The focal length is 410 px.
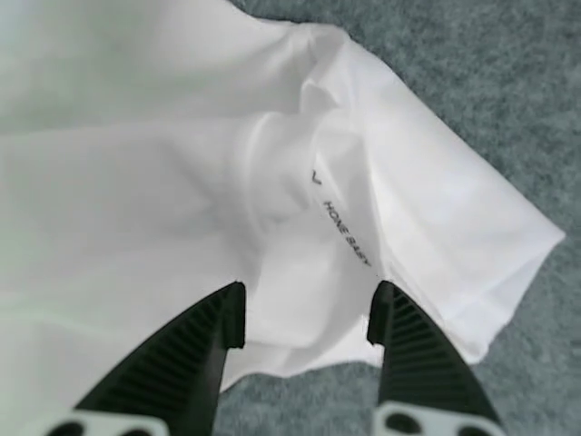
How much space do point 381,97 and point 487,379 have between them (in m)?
0.12

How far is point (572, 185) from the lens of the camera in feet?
0.56

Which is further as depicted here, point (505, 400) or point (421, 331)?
point (505, 400)

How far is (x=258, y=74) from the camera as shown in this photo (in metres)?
0.16

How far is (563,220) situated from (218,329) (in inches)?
5.84

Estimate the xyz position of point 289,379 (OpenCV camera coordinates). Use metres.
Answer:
(0.002, 0.067, 0.169)

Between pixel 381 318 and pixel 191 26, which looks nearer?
pixel 381 318

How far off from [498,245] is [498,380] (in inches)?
2.21

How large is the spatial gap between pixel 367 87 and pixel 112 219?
0.357 ft

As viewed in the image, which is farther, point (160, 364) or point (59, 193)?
point (59, 193)

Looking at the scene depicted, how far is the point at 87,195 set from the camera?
156mm

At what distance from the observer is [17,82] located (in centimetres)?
17.2

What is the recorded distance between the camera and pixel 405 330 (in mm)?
103

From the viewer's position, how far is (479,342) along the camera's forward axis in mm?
164

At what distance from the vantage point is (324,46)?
15.9cm

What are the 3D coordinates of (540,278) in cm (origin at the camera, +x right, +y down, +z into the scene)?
(10.6, 2.6, 17.0)

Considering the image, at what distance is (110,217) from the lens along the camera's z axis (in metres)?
0.16
